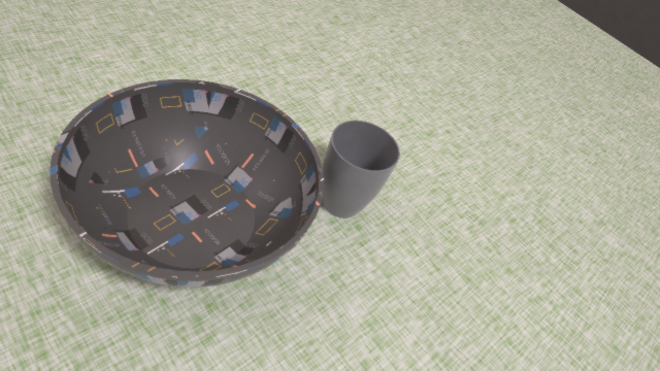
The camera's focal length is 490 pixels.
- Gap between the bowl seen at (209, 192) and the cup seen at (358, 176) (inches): 0.4
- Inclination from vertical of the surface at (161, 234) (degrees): 90
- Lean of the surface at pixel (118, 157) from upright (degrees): 39
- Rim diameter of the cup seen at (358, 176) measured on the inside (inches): 2.0
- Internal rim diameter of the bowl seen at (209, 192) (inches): 6.3
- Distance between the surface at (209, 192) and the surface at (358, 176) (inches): 4.6
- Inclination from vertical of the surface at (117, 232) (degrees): 46
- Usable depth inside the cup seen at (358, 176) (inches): 2.4
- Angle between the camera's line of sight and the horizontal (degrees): 46
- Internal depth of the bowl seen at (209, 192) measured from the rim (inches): 2.2
